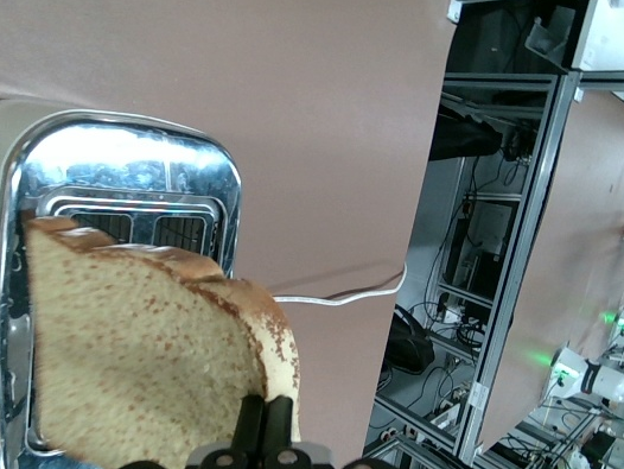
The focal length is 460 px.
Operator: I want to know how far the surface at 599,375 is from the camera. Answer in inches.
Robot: I'd say 70.1 in.
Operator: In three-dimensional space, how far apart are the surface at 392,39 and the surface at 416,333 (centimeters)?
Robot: About 118.3 cm.
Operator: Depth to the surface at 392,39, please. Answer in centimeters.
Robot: Approximately 66.5 cm.
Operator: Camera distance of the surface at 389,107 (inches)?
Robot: It's roughly 27.5 in from the lens.
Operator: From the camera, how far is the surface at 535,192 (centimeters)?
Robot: Close to 127.4 cm.
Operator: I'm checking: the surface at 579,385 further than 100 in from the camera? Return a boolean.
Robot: false
